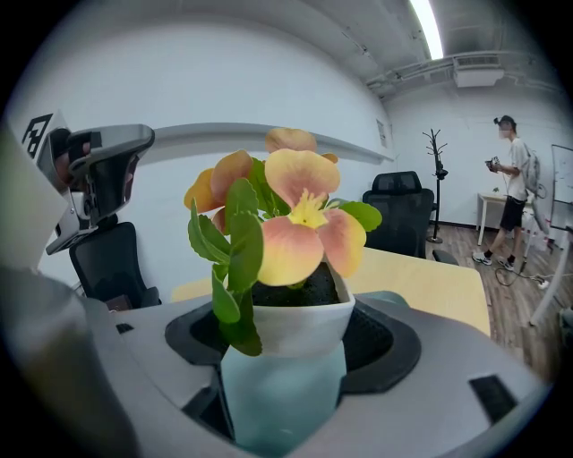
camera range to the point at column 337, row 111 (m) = 1.3
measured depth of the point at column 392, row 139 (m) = 2.4
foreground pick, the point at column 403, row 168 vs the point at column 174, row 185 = point at column 174, row 185
